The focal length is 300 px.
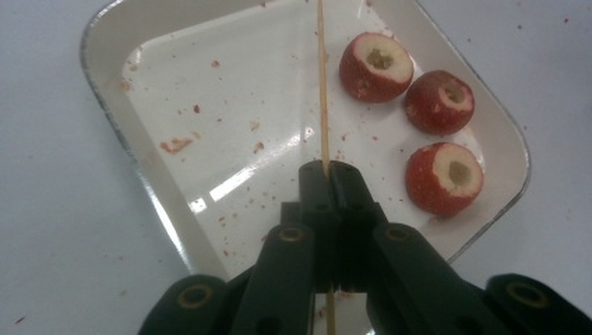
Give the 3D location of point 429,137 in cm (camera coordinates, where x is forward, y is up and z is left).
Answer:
(14.5, 1.4, -6.5)

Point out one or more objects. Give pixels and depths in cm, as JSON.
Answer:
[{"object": "white tray", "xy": [112, 105], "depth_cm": 10.4}, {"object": "thin wooden skewer", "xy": [323, 84], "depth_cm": 13.9}]

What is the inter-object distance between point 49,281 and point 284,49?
0.416ft

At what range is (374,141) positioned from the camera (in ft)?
0.449

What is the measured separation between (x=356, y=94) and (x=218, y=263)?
0.089m

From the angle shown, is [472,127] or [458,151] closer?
[458,151]

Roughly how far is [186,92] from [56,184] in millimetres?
57

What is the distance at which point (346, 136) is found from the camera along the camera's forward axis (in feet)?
0.441

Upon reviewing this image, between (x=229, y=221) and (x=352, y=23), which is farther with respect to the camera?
(x=352, y=23)

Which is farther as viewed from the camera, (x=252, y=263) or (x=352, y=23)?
(x=352, y=23)

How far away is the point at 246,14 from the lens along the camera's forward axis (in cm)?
14.4

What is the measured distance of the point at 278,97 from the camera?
13.3 cm

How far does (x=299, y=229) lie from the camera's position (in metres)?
0.071

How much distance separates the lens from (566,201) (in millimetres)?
155

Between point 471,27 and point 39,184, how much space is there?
9.11 inches

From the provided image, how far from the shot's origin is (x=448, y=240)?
12.6cm

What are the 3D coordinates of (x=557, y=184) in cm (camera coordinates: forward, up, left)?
(15.8, -0.9, -13.9)

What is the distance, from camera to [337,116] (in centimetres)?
13.7
